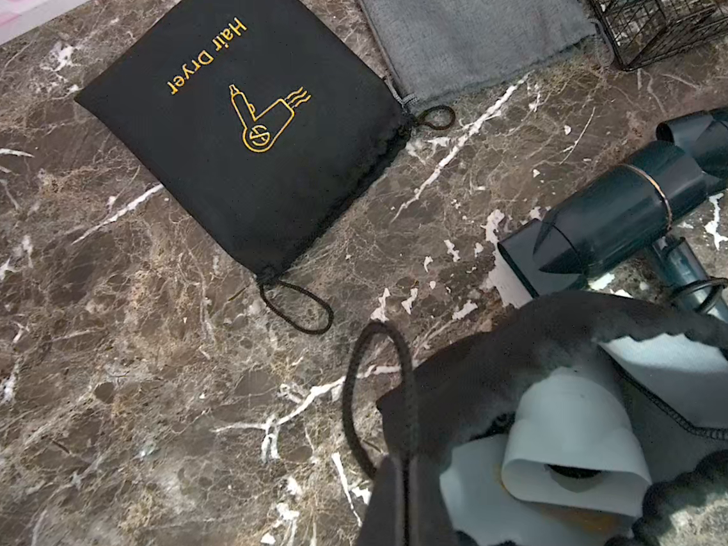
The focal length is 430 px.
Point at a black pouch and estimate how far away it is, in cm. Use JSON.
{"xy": [262, 123], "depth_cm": 39.4}
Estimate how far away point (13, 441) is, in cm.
34.6
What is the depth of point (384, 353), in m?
0.367
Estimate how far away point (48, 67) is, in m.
0.409
